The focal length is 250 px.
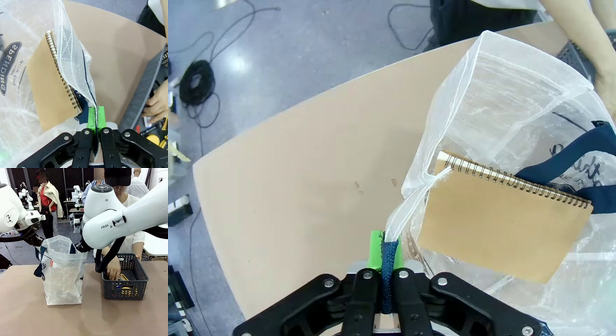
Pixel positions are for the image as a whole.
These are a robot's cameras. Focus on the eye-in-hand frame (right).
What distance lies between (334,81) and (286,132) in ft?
3.432

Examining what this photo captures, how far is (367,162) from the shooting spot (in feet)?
1.301

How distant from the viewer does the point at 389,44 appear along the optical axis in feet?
4.420

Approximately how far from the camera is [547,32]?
0.413 metres

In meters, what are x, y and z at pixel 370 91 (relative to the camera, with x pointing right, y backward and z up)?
(-0.026, -0.408, 0.136)

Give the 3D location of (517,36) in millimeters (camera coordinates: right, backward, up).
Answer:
(264, -412, 274)

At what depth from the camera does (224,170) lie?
407 millimetres

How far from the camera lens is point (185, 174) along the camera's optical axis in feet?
4.551

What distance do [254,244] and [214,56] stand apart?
175.8 cm

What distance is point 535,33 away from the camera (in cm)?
41.3

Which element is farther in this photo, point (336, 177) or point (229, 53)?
point (229, 53)

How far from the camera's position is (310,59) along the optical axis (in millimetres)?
1364

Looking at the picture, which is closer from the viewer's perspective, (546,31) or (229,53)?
(546,31)

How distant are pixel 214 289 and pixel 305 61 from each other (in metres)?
1.627

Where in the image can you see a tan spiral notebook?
(503,221)

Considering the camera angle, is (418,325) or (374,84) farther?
(374,84)

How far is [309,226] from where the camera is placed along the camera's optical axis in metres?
0.390

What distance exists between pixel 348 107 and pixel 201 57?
6.114 ft
